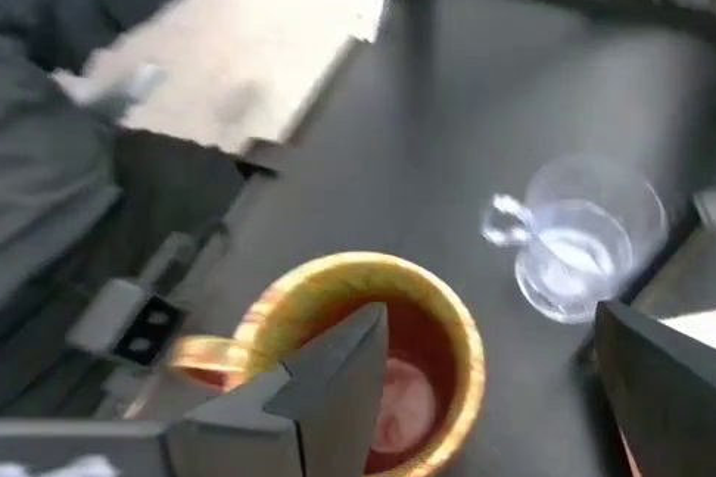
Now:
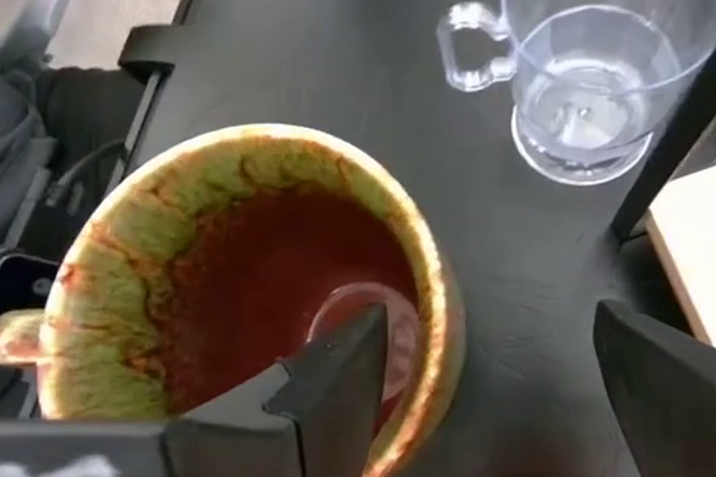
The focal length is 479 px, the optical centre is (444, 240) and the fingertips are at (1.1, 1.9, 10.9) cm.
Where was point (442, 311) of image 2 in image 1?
[478, 383]
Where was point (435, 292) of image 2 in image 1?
[474, 371]
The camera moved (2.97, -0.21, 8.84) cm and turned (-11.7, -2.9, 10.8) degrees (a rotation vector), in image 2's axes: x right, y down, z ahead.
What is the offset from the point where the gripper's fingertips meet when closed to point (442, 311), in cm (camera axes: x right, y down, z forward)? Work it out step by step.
Match in image 1: (478, 383)
Lens distortion: small
With the camera's turn undone = (478, 383) rotated by (11.7, 2.9, -10.8) degrees = (517, 272)
Parallax in x = 517 - 442 = 75 px
Pixels from centre = 517 - 444 = 73 px
Depth = (focal length * move right - pixels from centre * move ahead) / parallax = (479 * 2.97 - 73 * 8.84) / 75 = (1422.63 - 645.32) / 75 = 777.31 / 75 = 10.4 cm
Right of the camera = (x - centre x) * depth / focal length = (442 - 444) * 10.4 / 479 = 0.0 cm
Down from the camera = (y - centre y) * depth / focal length = (311 - 240) * 10.4 / 479 = 1.5 cm
From the fingertips = (right, down, depth) - fingertips = (0.0, 1.5, 10.4) - (1.1, 1.9, 10.9) = (-1.1, -0.4, -0.5) cm
Between the fingers? yes
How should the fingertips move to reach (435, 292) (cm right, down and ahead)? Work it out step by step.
Match in image 1: (474, 371)
Lens distortion: small
With the camera's turn undone = (474, 371) rotated by (11.7, 2.9, -10.8) degrees = (511, 261)
Parallax in x = 511 - 435 = 76 px
Pixels from centre = 511 - 444 = 67 px
Depth = (focal length * move right - pixels from centre * move ahead) / parallax = (479 * 2.97 - 67 * 8.84) / 76 = (1422.63 - 592.28) / 76 = 830.35 / 76 = 10.9 cm
Right of the camera = (x - centre x) * depth / focal length = (435 - 444) * 10.9 / 479 = -0.2 cm
Down from the camera = (y - centre y) * depth / focal length = (292 - 240) * 10.9 / 479 = 1.2 cm
From the fingertips = (right, down, depth) - fingertips = (-0.2, 1.2, 10.9) - (1.1, 1.9, 10.9) = (-1.3, -0.7, 0.0) cm
Between the fingers? yes
